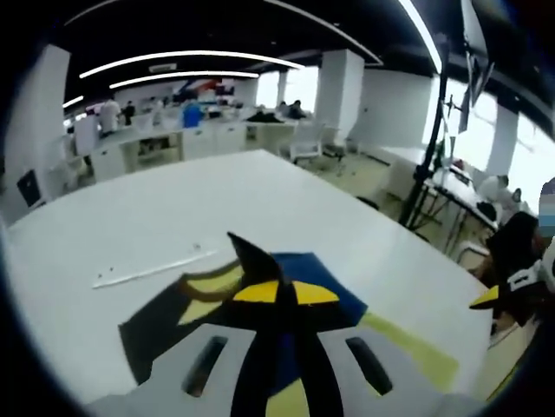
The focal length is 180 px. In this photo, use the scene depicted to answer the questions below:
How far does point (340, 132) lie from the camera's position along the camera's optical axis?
370.5cm

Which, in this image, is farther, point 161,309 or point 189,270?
point 189,270

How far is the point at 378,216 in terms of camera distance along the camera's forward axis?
0.485 meters

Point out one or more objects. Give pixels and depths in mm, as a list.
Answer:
- thin white strip (153, 270): 249 mm

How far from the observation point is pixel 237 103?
4.721m

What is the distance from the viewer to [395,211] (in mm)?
2089

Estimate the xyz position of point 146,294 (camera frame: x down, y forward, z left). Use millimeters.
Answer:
(143, 205, 220)

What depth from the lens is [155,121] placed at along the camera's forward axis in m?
1.552

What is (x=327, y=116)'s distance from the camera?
383.3cm

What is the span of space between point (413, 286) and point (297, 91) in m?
5.747

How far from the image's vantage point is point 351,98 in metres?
3.485

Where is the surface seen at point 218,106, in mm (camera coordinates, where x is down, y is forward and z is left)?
(-2765, 4436, 1841)

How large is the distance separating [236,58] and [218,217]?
20.059 ft

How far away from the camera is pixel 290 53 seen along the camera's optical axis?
12.818ft

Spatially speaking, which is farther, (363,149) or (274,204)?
(363,149)

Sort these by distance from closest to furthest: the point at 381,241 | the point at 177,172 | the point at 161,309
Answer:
the point at 161,309
the point at 381,241
the point at 177,172

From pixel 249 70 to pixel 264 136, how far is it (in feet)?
13.002

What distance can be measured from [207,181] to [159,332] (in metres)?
0.493
